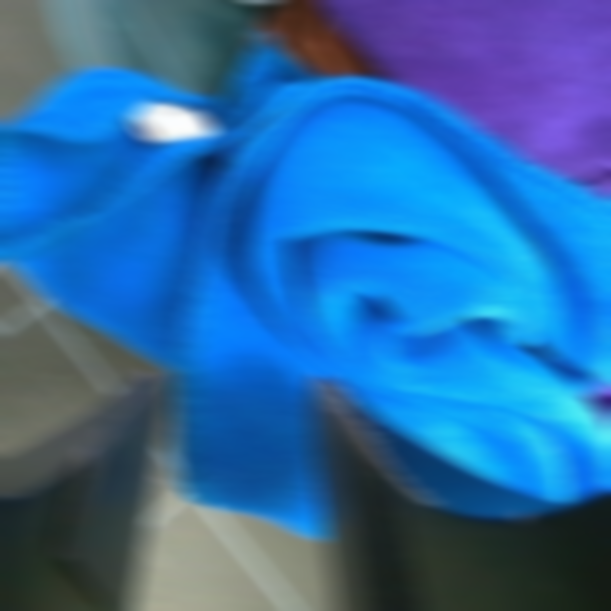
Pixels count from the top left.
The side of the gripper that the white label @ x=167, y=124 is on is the left.
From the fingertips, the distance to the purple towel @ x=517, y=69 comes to twelve centimetres.
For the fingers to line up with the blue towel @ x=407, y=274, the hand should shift four centimetres to the right.
